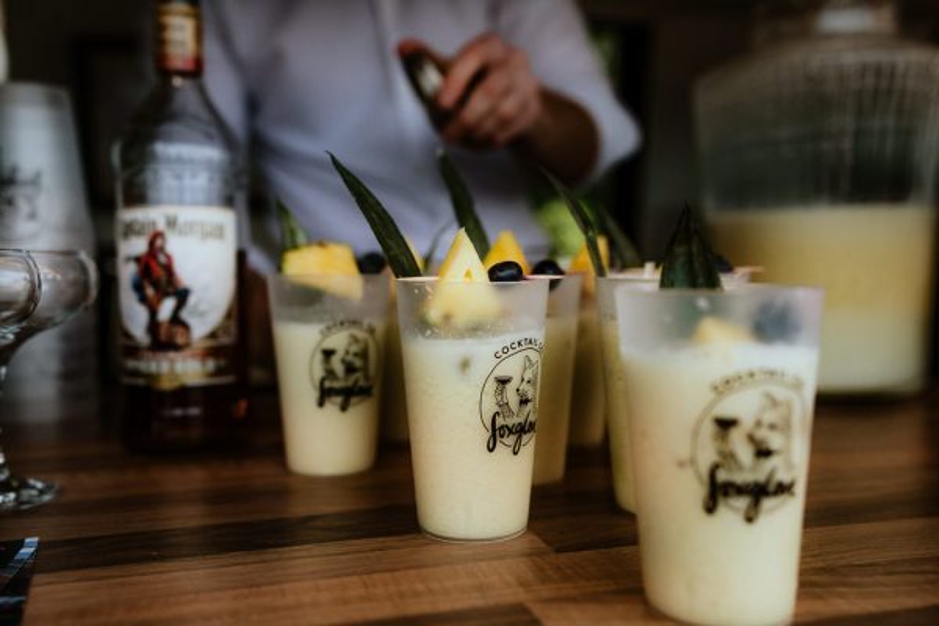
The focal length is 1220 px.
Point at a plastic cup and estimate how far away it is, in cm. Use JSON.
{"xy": [473, 404], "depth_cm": 61.4}
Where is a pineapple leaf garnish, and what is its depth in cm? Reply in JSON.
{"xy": [381, 224], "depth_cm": 65.5}
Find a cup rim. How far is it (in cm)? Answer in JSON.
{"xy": [720, 293], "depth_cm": 51.5}
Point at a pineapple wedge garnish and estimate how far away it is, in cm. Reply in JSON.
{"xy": [456, 290], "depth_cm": 60.6}
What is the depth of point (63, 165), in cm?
94.3
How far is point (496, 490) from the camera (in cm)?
62.5
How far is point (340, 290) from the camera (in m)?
0.743
